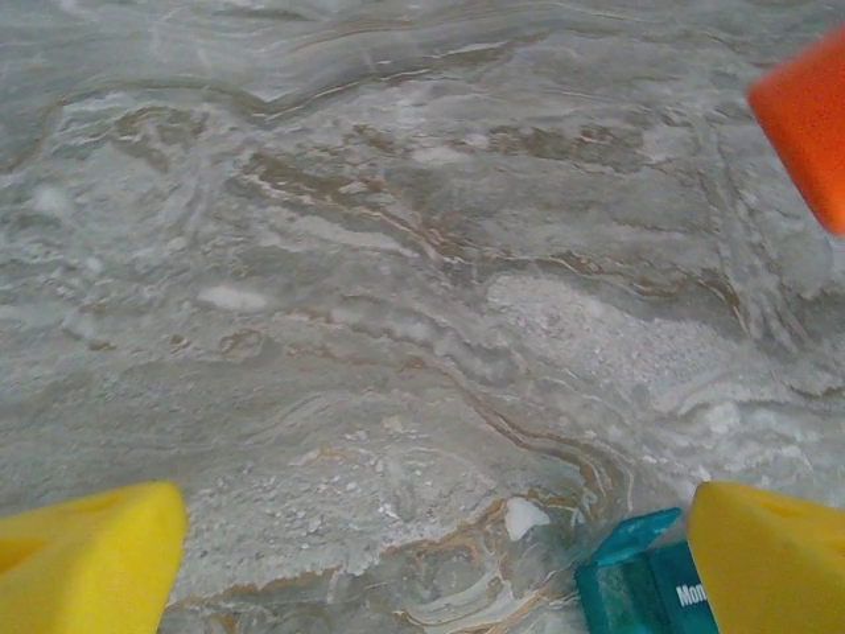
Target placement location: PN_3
Give me the width of the small white fleck seen at (526, 518), please.
Answer: about 19 millimetres
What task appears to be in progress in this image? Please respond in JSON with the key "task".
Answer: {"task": "unclear; possibly handling objects on a surface with a gripper, which holds nothing visible between its fingers"}
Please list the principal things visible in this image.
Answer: Marbled stone surface, teal box, orange object, yellow gripper fingers
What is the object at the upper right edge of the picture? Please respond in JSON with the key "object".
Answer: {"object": "a partly visible, blurry, bright orange object with a straight edge"}
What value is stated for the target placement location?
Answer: The stated target placement location is PN_3.
i need the depth for the small white fleck seen at (526, 518)
Answer: about 245 millimetres
